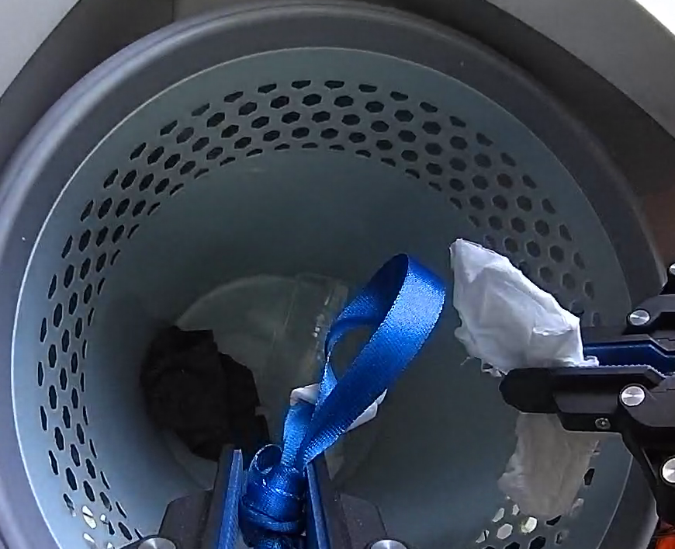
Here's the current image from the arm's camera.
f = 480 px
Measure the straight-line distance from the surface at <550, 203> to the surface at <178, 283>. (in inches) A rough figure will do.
6 inches

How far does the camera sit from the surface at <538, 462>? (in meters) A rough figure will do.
0.14 meters

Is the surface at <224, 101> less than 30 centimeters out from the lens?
yes

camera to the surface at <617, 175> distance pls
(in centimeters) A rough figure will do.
15 centimeters

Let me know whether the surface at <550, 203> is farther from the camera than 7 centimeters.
yes

